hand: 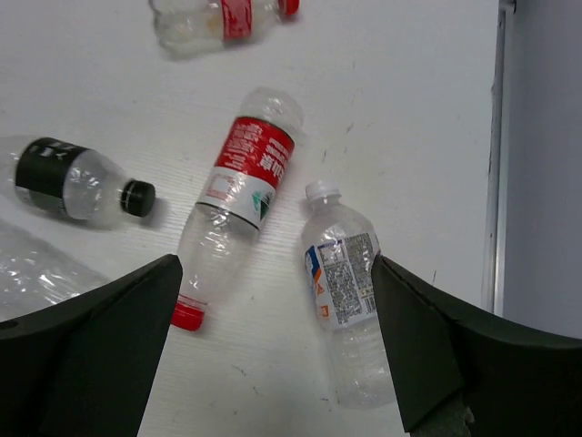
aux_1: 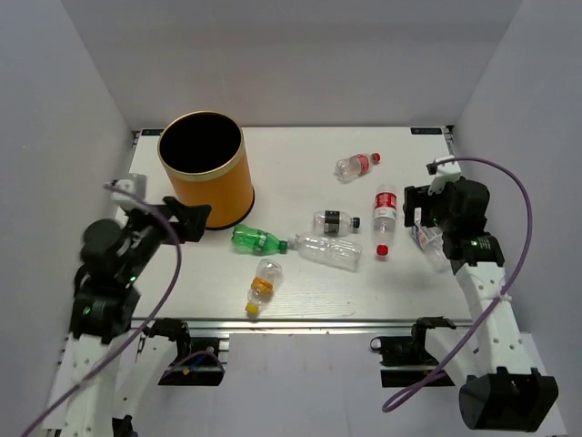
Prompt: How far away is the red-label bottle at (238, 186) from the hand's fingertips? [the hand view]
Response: Roughly 6.4in.

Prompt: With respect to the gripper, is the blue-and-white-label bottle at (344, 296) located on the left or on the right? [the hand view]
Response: Easy: right.

